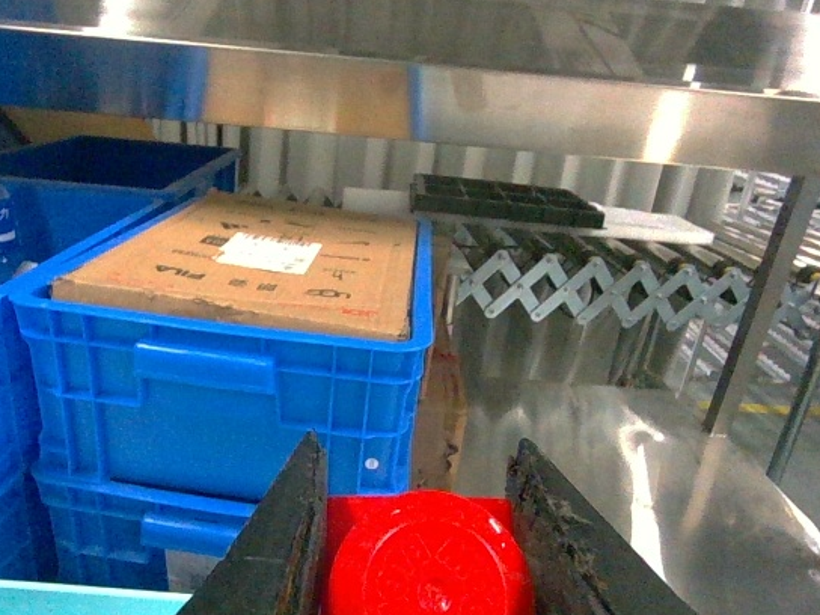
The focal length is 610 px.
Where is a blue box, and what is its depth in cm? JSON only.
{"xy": [159, 401], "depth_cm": 46.5}
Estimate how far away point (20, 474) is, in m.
0.497
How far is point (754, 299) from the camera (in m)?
1.155
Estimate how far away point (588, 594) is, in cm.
6.7
